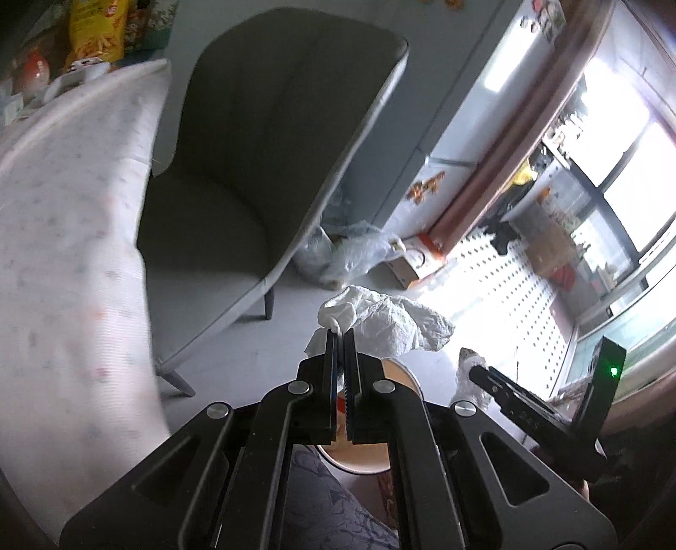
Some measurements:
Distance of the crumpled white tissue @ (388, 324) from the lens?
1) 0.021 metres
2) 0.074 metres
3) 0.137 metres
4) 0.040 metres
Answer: 3
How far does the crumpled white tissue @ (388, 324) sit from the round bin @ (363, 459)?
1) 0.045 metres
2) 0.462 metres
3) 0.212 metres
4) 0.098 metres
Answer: 2
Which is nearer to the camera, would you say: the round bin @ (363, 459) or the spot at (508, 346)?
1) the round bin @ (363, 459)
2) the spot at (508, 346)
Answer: 1
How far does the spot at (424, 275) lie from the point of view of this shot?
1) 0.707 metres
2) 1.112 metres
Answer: 2
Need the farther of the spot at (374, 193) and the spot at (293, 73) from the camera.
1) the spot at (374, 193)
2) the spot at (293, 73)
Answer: 1
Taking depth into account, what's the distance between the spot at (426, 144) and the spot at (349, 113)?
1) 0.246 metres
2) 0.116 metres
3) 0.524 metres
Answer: 3
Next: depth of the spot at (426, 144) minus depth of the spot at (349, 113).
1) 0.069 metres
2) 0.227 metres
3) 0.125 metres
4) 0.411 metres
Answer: 4
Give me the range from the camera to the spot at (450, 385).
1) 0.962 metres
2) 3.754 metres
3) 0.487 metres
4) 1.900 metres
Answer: 1
